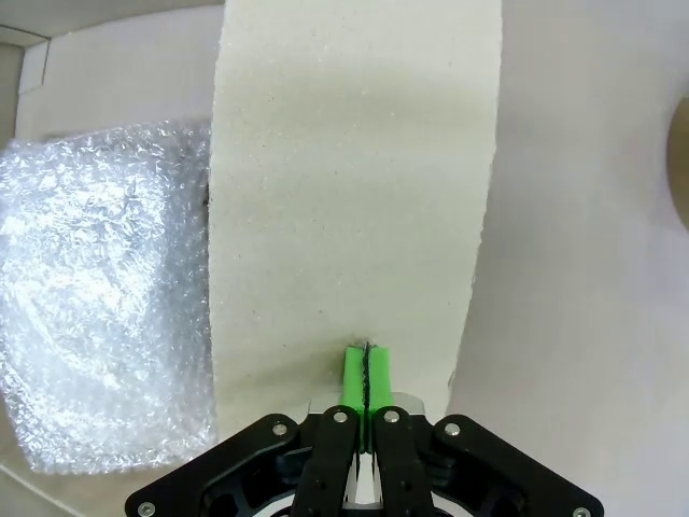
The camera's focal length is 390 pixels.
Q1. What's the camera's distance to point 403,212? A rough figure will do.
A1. About 13 cm from the camera.

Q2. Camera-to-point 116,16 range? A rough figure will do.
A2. Point 116,16 sits about 20 cm away.

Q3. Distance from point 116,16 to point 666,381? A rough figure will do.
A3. roughly 49 cm

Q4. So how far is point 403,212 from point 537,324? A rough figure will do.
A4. Best guess: 15 cm.

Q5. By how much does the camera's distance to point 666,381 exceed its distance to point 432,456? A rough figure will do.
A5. 13 cm behind.

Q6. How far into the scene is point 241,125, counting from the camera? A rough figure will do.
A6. Its depth is about 12 cm.

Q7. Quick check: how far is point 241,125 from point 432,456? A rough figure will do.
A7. 11 cm or so.

